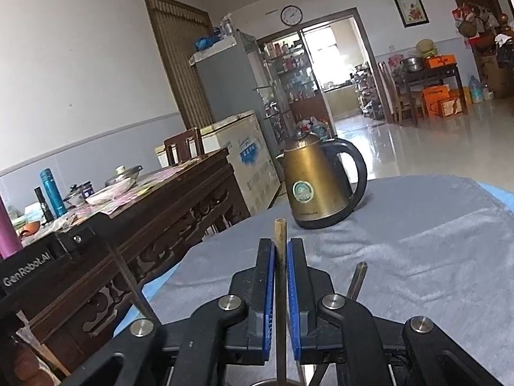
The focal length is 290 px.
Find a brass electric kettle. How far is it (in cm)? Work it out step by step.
Pixel: (322, 199)
Edges: (318, 137), (335, 223)
Apparent size = √((335 − 318)² + (223 − 137)²) = 88 px
Actual size ≈ 20.4 cm
Distance = focal length × actual size ÷ apparent size = 290 × 20.4 ÷ 88 = 67.2 cm
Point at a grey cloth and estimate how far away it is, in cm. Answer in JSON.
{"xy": [445, 251], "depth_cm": 40.9}
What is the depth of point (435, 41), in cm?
387.6
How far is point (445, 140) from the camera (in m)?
2.72
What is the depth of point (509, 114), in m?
2.65
